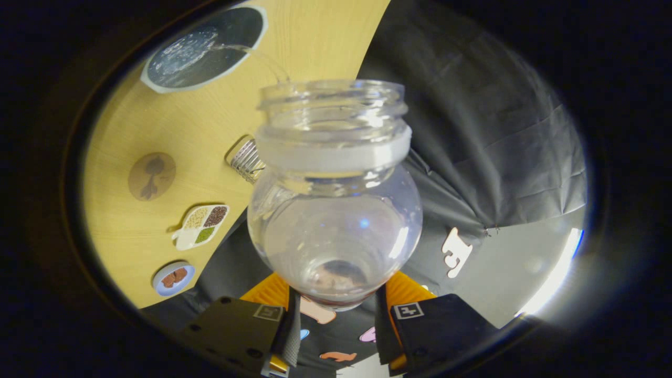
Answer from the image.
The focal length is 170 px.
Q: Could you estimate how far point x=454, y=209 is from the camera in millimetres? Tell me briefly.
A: Somewhere near 940 millimeters.
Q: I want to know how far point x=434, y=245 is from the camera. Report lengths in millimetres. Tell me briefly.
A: Roughly 843 millimeters.
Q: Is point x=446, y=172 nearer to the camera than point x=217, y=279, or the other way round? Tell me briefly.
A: Going with point x=217, y=279.
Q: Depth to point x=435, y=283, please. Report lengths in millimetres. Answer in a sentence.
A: It's 798 millimeters away.
